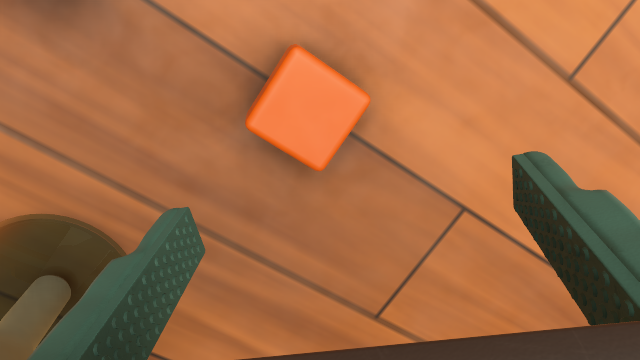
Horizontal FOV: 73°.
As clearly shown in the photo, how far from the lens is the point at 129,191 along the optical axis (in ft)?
0.755

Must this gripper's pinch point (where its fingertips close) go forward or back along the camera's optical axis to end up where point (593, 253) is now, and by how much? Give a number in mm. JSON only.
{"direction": "back", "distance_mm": 61}

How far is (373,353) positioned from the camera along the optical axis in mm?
62

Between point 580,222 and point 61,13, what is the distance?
21.9 cm

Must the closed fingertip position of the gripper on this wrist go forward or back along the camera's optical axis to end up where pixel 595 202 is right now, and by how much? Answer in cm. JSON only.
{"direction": "back", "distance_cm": 4.7}

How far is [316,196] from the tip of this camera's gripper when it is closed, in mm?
93

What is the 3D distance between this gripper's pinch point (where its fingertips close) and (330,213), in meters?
0.098

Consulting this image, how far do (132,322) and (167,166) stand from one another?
125 mm

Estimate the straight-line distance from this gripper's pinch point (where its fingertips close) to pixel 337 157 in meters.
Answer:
0.088

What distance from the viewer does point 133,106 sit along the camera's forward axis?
0.215m

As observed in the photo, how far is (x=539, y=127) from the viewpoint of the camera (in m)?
0.246

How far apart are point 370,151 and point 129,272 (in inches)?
5.83

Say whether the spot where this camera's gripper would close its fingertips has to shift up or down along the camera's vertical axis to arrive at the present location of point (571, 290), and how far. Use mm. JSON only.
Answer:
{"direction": "down", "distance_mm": 17}

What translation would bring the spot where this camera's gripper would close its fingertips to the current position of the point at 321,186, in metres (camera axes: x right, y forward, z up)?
(-0.008, 0.090, 0.006)

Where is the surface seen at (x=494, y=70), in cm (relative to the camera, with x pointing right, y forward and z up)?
(9.3, 23.1, 5.8)

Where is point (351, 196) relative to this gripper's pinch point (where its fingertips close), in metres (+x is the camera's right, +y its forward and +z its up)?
(0.009, 0.095, 0.000)

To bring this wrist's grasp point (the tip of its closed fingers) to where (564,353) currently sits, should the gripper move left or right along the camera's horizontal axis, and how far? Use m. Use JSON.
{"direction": "right", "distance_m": 0.022}

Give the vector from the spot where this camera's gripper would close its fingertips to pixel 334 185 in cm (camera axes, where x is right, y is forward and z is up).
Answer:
(-0.1, 9.1, 0.6)

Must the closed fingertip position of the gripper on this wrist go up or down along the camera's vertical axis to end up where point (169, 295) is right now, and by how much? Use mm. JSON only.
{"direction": "down", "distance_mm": 26}

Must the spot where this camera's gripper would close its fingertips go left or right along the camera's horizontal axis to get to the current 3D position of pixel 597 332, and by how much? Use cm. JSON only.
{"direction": "right", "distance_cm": 2.8}
